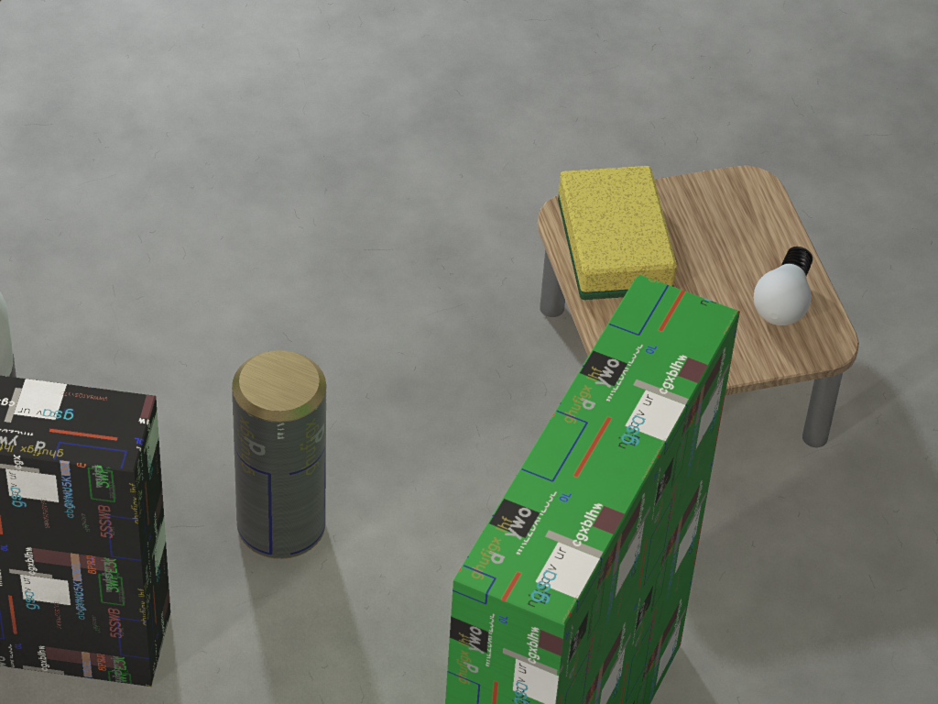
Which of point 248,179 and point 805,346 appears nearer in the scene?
point 805,346

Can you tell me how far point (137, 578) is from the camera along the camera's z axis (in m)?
1.420

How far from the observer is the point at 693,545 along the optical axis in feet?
4.744

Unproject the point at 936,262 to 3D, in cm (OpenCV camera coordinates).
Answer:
(31.2, -6.0, 175.0)

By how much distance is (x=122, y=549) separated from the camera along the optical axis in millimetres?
1402

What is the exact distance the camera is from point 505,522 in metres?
1.220

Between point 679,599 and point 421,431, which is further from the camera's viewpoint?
point 421,431

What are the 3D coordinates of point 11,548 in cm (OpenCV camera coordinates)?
(-24.7, 10.6, 141.5)

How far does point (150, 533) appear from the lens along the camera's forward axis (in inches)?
56.14

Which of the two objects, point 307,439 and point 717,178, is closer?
point 307,439

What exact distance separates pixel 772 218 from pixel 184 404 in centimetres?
38.6

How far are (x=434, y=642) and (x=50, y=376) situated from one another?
0.312m

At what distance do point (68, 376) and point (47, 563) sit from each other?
250mm

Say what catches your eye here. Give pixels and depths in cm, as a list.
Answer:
- can [279,453]: 148.3 cm
- box [601,519]: 122.4 cm

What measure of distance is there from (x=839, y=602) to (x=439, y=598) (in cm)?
23.8

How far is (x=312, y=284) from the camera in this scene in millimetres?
1711

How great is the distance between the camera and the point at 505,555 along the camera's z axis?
3.960 ft

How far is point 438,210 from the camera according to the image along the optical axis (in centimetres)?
176.2
